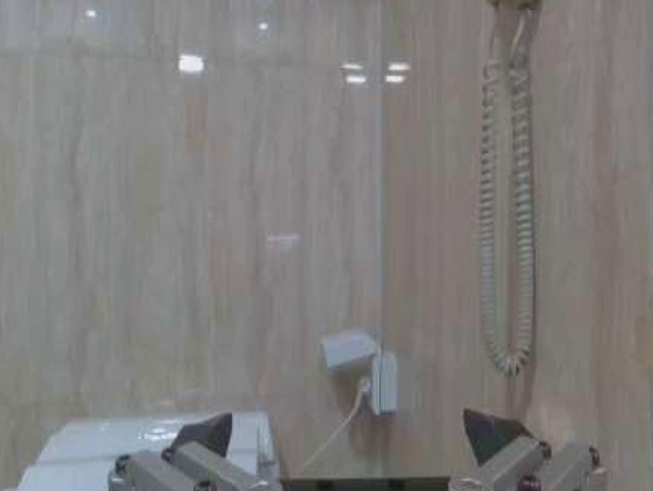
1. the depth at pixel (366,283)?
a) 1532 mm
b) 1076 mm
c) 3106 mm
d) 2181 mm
b) 1076 mm
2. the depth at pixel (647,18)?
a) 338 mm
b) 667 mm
a) 338 mm
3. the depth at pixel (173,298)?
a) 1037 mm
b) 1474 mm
a) 1037 mm
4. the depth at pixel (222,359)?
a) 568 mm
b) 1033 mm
b) 1033 mm
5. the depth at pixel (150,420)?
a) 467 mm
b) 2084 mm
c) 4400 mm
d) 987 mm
d) 987 mm
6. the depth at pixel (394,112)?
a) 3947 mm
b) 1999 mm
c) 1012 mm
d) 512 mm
c) 1012 mm
